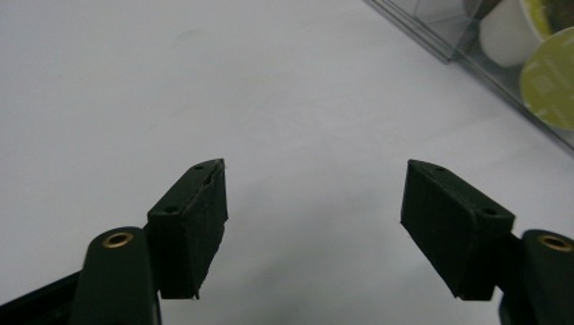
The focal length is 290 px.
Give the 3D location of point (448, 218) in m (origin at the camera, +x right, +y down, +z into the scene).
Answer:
(0.045, 0.016, 0.082)

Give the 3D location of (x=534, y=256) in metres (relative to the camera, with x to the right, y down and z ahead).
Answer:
(0.053, 0.020, 0.063)

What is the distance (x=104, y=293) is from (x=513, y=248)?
8.9cm

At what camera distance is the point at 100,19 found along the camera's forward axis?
28.8 centimetres

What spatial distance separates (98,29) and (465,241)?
332 mm

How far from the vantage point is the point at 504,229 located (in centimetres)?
7.1

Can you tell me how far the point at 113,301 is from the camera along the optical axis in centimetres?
5.0

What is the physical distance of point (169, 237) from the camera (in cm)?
7.0

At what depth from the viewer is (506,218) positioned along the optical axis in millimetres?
70

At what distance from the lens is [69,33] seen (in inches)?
10.05

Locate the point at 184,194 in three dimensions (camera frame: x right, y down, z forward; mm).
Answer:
(-27, 8, 78)

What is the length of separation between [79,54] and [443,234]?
287mm

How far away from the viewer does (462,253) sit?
7.6 cm

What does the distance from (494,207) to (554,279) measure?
21 millimetres

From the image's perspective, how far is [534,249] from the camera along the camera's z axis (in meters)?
0.064

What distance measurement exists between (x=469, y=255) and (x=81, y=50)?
0.983 feet

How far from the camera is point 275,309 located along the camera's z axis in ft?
0.443
